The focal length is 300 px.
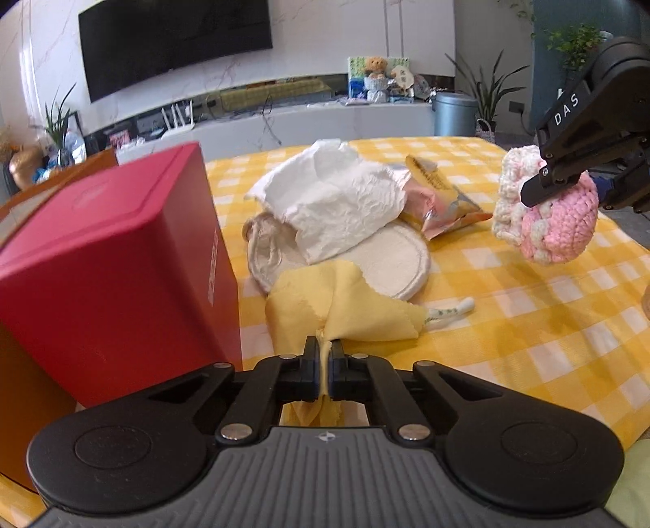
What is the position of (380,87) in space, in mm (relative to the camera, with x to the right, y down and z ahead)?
(314, -1048, 1482)

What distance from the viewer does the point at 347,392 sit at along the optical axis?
95mm

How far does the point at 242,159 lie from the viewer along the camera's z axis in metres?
0.49

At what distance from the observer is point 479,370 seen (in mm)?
159

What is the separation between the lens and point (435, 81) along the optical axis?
1591 millimetres

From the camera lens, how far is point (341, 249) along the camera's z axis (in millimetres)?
239

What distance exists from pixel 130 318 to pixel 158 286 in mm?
24

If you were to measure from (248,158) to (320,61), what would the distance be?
1.41 m

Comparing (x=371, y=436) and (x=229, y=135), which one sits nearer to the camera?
(x=371, y=436)

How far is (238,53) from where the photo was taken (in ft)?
4.18

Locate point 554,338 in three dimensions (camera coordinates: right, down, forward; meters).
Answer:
(0.161, 0.047, 0.165)

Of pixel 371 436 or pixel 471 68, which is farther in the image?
pixel 471 68

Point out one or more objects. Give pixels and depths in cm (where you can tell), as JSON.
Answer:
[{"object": "snack packet", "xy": [439, 195], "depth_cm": 24.8}, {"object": "yellow checked tablecloth", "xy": [507, 325], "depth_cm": 18.1}, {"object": "yellow cloth", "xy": [336, 308], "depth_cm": 14.1}, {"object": "crumpled white paper", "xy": [336, 195], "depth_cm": 24.1}, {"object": "red box", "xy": [109, 260], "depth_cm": 9.1}, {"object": "orange box", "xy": [24, 406]}]

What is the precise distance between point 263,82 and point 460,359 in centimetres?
180.8

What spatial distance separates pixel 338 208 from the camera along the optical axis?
0.24 metres

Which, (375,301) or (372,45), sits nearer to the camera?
(375,301)

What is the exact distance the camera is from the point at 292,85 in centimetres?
153.3

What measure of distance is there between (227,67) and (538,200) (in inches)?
71.24
